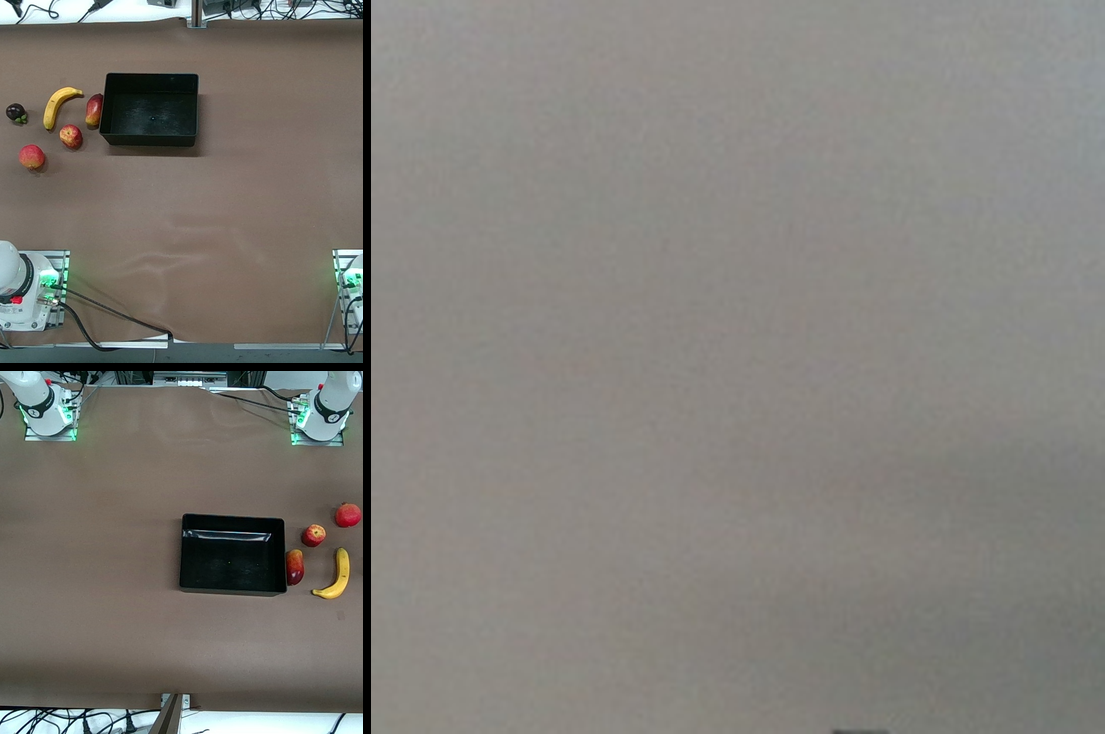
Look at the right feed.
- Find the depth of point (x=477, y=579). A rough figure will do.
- 24 in
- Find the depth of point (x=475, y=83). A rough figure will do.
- 22 in
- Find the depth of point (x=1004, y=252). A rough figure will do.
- 24 in
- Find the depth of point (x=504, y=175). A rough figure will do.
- 22 in
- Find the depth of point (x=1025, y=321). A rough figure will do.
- 24 in
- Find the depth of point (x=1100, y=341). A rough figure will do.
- 24 in
